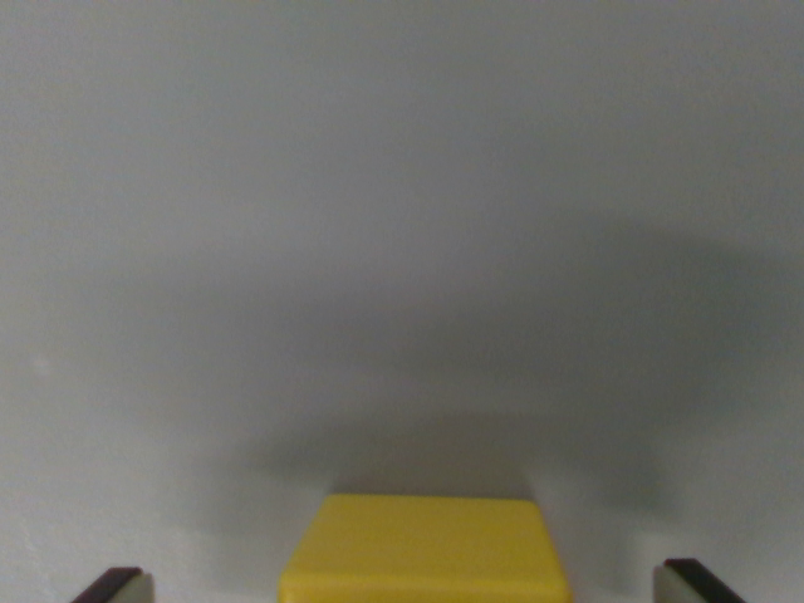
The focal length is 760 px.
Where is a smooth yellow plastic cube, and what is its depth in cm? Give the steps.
Pixel: (369, 549)
Opposite edges: (297, 548), (553, 548)
Apparent size = 553 - 297 = 256 px
Real size ≈ 4.4 cm
Depth = focal length * real size / apparent size = 760 * 4.4 / 256 = 13.1 cm
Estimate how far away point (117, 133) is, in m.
0.158
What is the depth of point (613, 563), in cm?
16.0
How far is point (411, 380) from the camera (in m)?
0.159
